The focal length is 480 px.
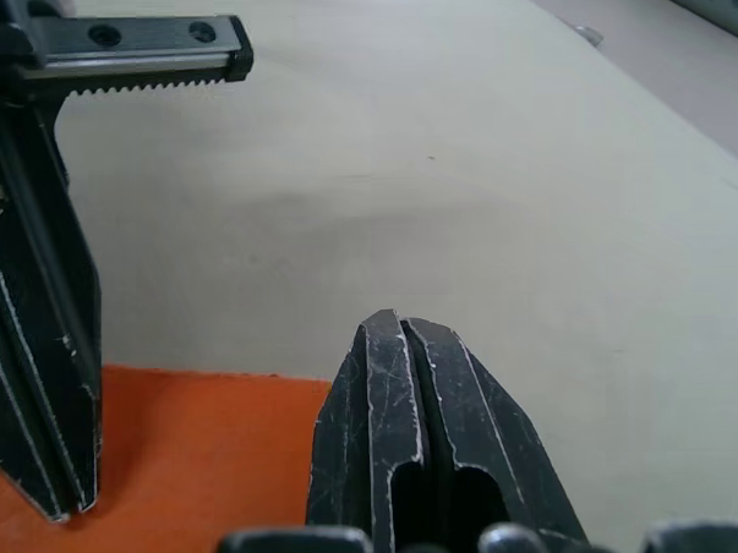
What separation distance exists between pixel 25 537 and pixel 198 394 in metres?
0.040

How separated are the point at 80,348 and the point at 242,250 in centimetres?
6.6

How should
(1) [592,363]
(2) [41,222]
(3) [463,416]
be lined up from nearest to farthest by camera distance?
(3) [463,416] → (2) [41,222] → (1) [592,363]

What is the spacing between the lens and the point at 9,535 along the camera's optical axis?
0.304 ft

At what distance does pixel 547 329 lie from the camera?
0.149 metres

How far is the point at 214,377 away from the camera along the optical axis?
0.366ft

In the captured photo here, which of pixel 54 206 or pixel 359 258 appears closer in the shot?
pixel 54 206

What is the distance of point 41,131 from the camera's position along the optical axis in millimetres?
101

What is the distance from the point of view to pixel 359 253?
0.160 m

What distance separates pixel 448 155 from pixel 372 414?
0.165 metres

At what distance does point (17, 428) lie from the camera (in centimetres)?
8.1

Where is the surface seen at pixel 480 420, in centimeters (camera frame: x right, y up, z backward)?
(1.5, -2.0, -6.5)

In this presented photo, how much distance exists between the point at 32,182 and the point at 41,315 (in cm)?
2.9

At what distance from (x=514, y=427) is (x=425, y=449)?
0.014 metres

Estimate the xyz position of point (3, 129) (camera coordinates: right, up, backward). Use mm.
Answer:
(-73, 29, -94)

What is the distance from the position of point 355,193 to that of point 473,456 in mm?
132

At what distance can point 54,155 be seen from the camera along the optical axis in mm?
100

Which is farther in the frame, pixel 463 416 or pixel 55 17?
pixel 55 17

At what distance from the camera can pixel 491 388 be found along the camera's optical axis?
7.1 cm

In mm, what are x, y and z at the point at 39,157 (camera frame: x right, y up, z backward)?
(-69, 25, -99)

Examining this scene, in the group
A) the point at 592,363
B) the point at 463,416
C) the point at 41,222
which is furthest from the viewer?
the point at 592,363

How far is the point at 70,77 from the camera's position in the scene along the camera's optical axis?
98 millimetres

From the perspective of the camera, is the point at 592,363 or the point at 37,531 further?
the point at 592,363
